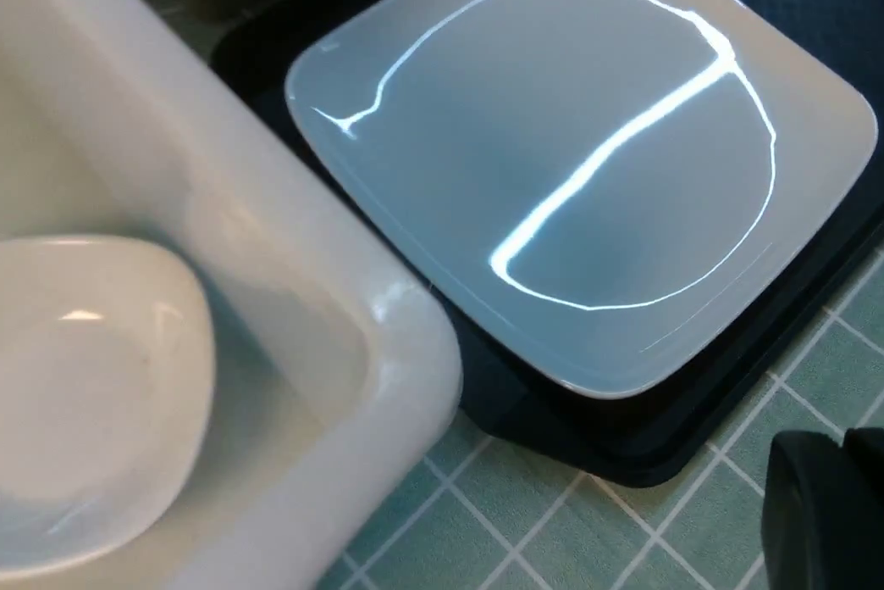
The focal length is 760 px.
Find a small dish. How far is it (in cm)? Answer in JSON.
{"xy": [102, 328], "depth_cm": 32.2}
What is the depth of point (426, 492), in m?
0.320
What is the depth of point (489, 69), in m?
0.400
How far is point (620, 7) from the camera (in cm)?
42.8
